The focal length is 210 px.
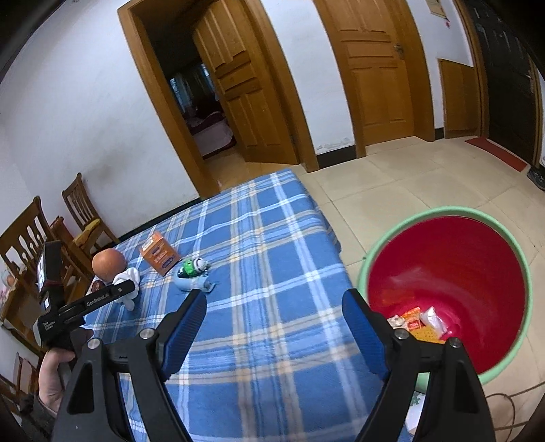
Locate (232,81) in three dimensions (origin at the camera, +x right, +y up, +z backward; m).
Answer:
(-0.375, 1.441, -1.524)

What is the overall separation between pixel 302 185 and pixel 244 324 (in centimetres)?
25.4

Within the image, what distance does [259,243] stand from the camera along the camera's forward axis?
0.898 ft

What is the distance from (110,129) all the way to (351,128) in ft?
6.267

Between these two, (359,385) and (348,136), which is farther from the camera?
(348,136)

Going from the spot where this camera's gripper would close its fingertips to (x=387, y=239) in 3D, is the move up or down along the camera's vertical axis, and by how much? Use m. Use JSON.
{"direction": "up", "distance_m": 0.032}

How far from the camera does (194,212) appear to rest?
0.415 metres

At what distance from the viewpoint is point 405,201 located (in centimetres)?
102.7

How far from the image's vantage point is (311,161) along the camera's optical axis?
5.115 feet

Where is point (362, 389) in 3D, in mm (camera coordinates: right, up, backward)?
(67, -114, -114)

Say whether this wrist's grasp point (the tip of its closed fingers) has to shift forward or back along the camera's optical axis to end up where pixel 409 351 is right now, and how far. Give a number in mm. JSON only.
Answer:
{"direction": "back", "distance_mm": 71}

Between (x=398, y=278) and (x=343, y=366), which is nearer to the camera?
(x=343, y=366)

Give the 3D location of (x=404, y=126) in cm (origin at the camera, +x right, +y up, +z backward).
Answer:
(133.2, 111.2, -159.0)

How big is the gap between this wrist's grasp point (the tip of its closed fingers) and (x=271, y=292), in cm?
8.5

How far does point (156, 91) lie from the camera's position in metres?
1.028

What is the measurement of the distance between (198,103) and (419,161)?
352.7 cm

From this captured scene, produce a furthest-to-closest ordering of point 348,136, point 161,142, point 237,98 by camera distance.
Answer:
point 237,98 > point 348,136 > point 161,142

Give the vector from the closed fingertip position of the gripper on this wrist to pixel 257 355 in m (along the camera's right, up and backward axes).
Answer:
(-0.015, -0.069, -0.035)

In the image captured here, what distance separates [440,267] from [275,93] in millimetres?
1638

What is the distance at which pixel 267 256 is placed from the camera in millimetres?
250

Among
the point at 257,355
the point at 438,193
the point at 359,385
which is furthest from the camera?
the point at 438,193

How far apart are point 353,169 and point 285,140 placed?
0.637 meters

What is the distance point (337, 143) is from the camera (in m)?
1.484

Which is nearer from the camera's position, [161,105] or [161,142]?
[161,105]

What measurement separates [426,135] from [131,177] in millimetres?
2765

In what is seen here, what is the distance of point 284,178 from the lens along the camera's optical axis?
1.270 feet

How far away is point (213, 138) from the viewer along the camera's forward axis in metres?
2.962
